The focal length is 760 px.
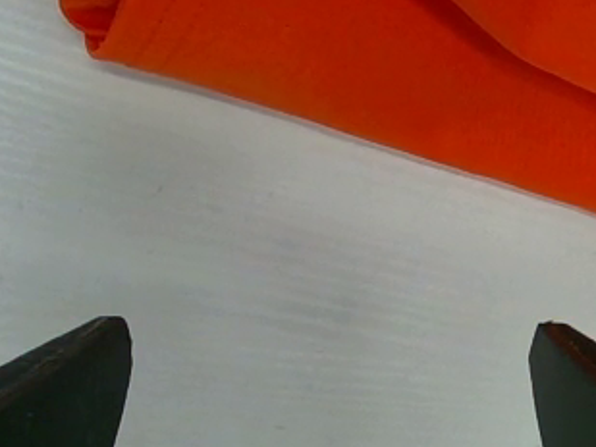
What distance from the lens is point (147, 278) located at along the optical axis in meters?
0.23

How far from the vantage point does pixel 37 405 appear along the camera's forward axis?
0.11m

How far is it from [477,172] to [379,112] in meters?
0.04

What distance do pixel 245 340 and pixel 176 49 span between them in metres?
0.10

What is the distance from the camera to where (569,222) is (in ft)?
0.88

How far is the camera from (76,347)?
5.02 inches

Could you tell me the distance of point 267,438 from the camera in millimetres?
261

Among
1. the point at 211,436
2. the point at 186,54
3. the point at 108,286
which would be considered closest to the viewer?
the point at 186,54

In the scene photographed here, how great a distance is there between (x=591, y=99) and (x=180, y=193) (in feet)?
0.43

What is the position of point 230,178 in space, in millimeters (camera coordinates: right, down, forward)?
(-20, -14, 233)

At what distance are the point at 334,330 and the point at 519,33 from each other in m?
0.11

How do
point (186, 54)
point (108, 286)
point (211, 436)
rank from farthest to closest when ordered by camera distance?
point (211, 436)
point (108, 286)
point (186, 54)

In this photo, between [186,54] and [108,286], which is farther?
[108,286]

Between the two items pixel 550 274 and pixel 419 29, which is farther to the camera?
pixel 550 274

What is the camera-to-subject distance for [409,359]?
267 millimetres

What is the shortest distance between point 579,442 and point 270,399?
0.513ft

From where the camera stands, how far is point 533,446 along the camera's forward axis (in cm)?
29.3

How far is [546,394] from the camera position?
0.13 meters

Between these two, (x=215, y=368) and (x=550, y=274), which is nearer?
(x=215, y=368)

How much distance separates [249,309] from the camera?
24.7 centimetres

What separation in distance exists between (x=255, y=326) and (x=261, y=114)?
0.07 metres

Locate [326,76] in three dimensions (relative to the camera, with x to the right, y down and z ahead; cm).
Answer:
(0.9, -4.2, 21.9)

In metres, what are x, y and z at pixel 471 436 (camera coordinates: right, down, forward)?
(0.067, 0.082, 0.284)
